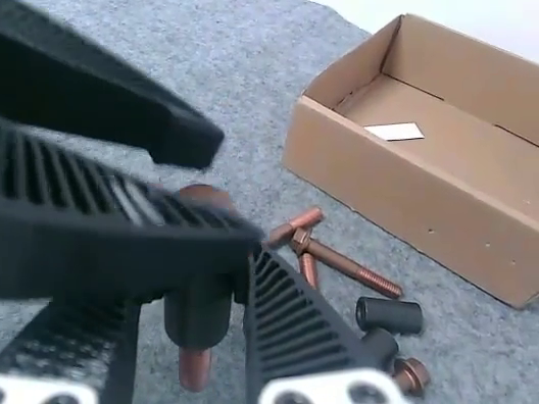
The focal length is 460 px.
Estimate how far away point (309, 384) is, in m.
0.07
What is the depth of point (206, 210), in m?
0.10
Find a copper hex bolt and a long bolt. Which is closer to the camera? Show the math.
Copper hex bolt: pixel (410, 372), depth ~ 25.6 cm
Long bolt: pixel (304, 243), depth ~ 30.4 cm
Compare the depths: 25.6 < 30.4
Answer: copper hex bolt
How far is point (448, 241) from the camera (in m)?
0.30
